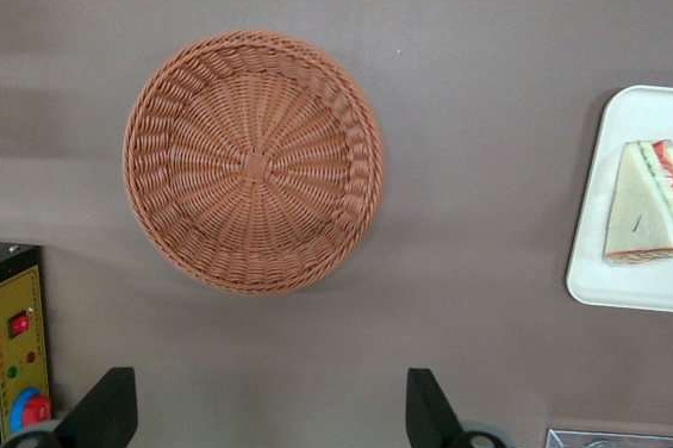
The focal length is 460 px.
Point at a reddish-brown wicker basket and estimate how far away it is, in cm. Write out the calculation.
Pixel: (254, 149)
Edges: (253, 31), (253, 293)
Size in the image = 293 − 31 = 262 px
Actual size ≈ 29.0 cm
Distance = focal length × actual size / size in the image = 460 × 29.0 / 262 = 50.9 cm
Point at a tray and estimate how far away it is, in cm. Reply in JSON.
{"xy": [643, 113], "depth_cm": 52.9}
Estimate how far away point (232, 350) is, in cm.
62.6
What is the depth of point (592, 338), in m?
0.60
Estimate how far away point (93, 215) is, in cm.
59.0
